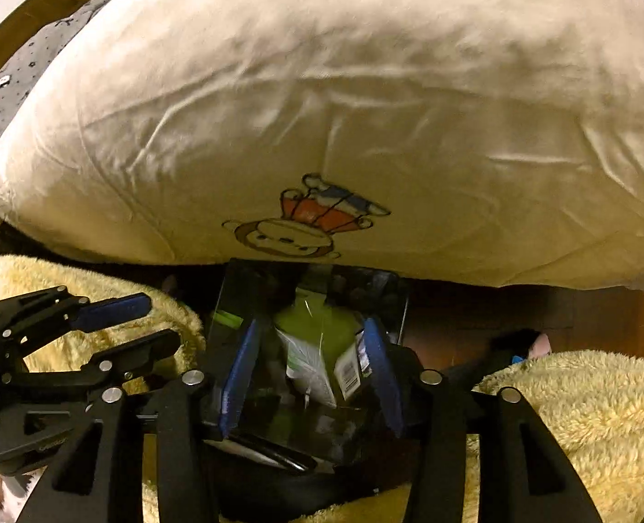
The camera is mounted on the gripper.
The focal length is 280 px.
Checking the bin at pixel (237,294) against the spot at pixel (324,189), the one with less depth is the spot at pixel (324,189).
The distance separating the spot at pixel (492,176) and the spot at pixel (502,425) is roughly 85mm.
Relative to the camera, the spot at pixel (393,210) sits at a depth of 132mm.
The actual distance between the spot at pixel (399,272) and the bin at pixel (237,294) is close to 162mm.
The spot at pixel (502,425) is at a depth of 54mm.
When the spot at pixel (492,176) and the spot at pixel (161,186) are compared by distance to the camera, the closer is the spot at pixel (492,176).
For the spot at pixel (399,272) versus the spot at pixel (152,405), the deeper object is the spot at pixel (399,272).
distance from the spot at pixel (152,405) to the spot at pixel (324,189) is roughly 109mm
